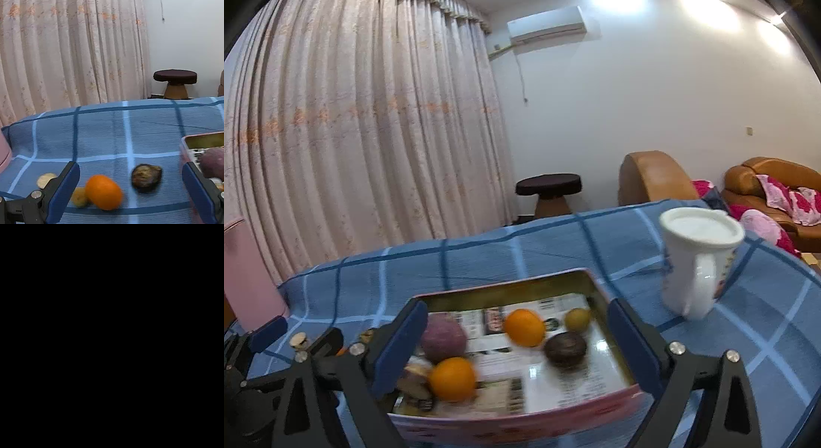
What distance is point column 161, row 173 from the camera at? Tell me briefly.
Close to 19 centimetres.

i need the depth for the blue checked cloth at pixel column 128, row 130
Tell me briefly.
Close to 28 centimetres.

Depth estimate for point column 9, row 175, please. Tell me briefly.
Looks like 23 centimetres.

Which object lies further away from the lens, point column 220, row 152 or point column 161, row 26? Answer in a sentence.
Point column 161, row 26 is deeper.

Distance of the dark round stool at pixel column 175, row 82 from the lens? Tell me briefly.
Roughly 187 centimetres from the viewpoint.

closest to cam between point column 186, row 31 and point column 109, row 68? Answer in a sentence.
Point column 109, row 68 is nearer the lens.

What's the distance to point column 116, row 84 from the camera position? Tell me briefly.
Depth: 175 centimetres.

